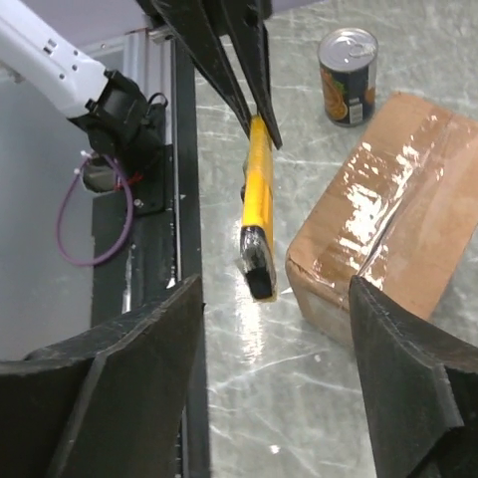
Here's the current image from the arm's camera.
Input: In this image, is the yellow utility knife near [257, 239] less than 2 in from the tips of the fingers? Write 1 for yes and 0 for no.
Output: 1
